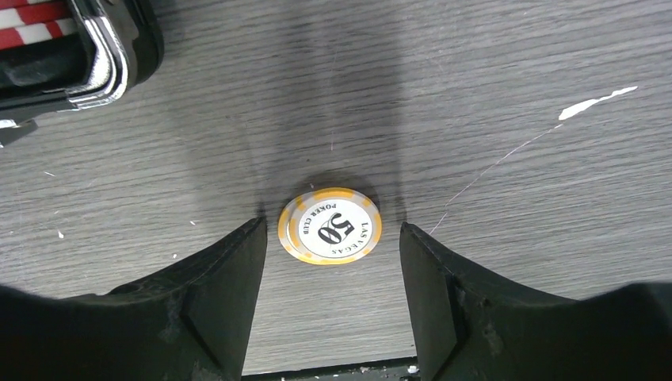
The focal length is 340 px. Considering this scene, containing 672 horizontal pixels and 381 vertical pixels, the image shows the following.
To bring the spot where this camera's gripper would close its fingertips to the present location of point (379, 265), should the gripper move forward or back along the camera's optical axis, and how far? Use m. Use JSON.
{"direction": "forward", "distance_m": 0.019}

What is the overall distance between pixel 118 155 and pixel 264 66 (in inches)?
2.71

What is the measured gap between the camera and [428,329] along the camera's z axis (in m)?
0.10

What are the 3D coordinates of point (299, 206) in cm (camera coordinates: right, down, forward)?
(-1.6, 0.6, 14.3)

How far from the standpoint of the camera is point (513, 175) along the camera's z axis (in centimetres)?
14.2

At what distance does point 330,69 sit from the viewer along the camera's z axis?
0.384 feet

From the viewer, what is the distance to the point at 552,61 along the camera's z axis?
4.61 inches

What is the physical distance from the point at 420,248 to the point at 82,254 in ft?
0.51

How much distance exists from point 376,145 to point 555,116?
0.07m

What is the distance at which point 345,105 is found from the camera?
0.12 metres

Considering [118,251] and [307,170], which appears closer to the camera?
[307,170]

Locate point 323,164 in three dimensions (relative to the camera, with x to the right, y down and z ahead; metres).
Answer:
(-0.006, -0.011, 0.137)

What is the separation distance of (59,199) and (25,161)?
1.9cm

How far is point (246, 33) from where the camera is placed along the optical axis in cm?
11.0

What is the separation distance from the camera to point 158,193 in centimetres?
14.2

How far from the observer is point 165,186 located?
14.0 centimetres

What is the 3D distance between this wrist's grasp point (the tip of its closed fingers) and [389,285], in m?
0.05

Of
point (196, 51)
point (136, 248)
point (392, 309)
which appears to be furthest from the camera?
point (392, 309)

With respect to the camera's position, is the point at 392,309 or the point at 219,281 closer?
the point at 219,281

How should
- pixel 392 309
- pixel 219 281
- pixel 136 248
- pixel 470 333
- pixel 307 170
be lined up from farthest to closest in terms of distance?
1. pixel 392 309
2. pixel 136 248
3. pixel 307 170
4. pixel 219 281
5. pixel 470 333

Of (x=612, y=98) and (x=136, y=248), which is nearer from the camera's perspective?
(x=612, y=98)

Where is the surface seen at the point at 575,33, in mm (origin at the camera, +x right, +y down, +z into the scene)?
(79, -52, 112)

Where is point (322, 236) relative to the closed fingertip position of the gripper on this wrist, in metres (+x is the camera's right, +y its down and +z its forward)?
(-0.003, 0.002, 0.000)

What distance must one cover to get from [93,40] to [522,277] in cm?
19.7

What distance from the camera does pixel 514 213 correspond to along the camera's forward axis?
15.3 cm

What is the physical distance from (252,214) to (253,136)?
0.122 ft

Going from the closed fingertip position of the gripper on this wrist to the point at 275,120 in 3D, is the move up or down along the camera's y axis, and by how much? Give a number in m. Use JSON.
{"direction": "up", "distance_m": 0.043}
